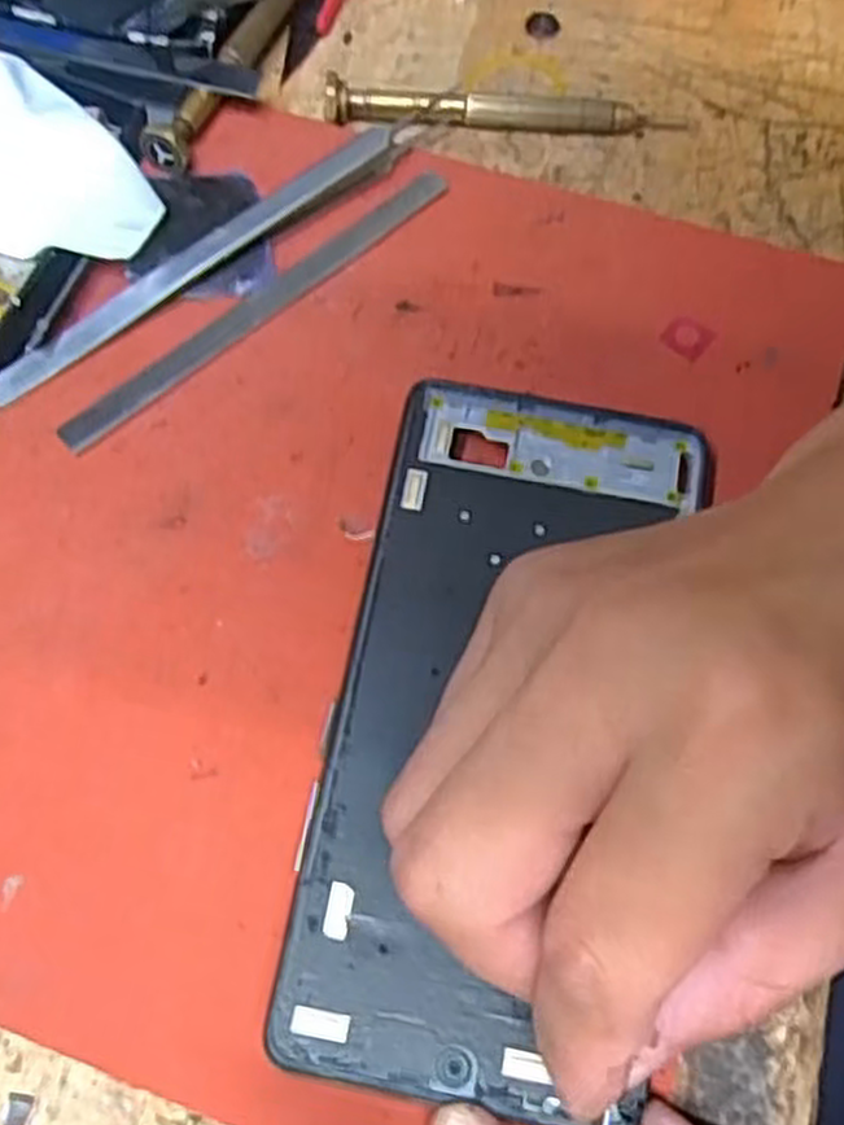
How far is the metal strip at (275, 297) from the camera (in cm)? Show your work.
Edge pixels: (62, 444), (442, 177)
True span ~ 12.3 cm
Span in the image = sqrt((442 - 62)**2 + (444 - 177)**2) = 464 px
Focal length ~ 990 px
Distance from the camera = focal length * true span / span in the image = 990 * 12.3 / 464 = 26.2 cm
